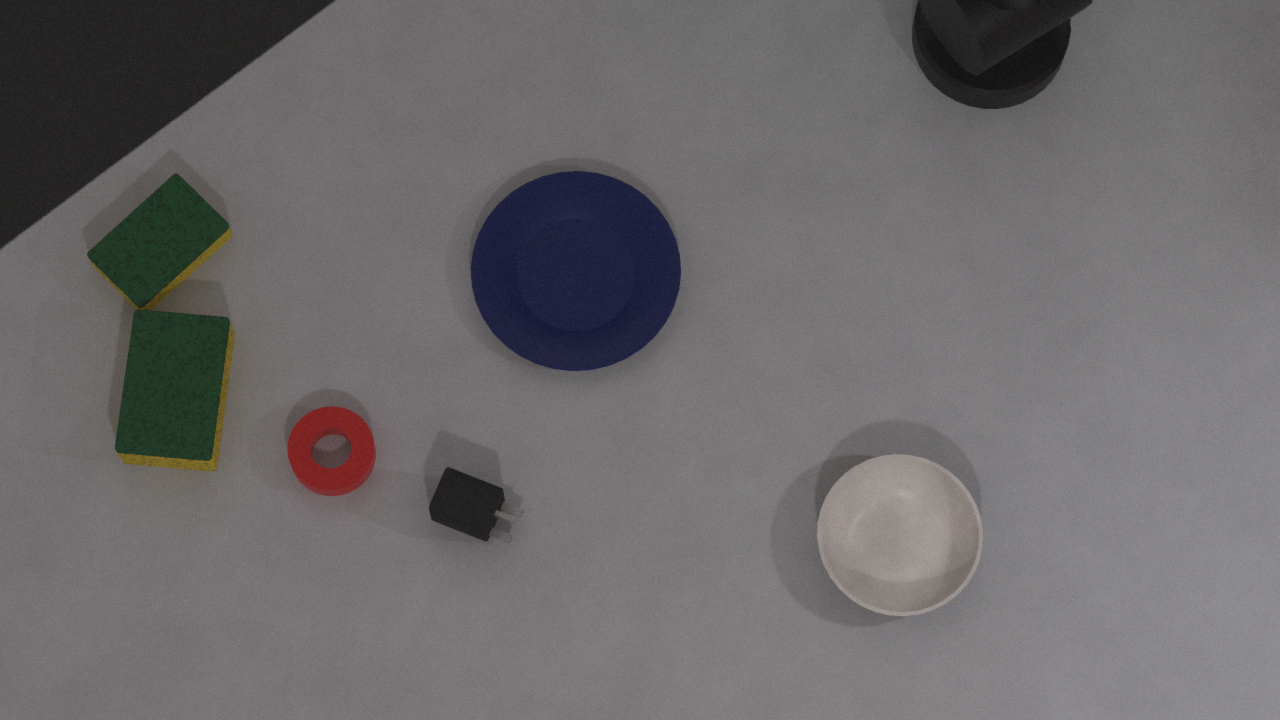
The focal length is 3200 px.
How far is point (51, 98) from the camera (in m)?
3.360
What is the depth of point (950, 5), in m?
2.448
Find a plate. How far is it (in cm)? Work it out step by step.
Position in the image: (575, 271)
Edges: (471, 271), (680, 271)
Size in pixels = 680 - 471 = 209 px
Real size: about 16.4 cm
Distance = focal length * real size / size in pixels = 3200 * 16.4 / 209 = 251.1 cm
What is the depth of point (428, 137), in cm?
255.6
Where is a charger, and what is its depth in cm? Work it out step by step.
Position in the image: (472, 506)
Edges: (435, 492), (515, 523)
Size in pixels = sqrt((515 - 435)^2 + (523 - 492)^2) = 86 px
Real size: about 6.5 cm
Distance = focal length * real size / size in pixels = 3200 * 6.5 / 86 = 241.9 cm
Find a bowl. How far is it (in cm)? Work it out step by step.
Position in the image: (900, 535)
Edges: (842, 477), (958, 593)
Size in pixels = sqrt((958 - 842)^2 + (593 - 477)^2) = 164 px
Real size: about 12.5 cm
Distance = focal length * real size / size in pixels = 3200 * 12.5 / 164 = 243.9 cm
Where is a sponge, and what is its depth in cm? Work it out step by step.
Position in the image: (160, 244)
Edges: (113, 286), (205, 202)
Size in pixels = sqrt((205 - 113)^2 + (286 - 202)^2) = 125 px
Real size: about 9.8 cm
Distance = focal length * real size / size in pixels = 3200 * 9.8 / 125 = 250.9 cm
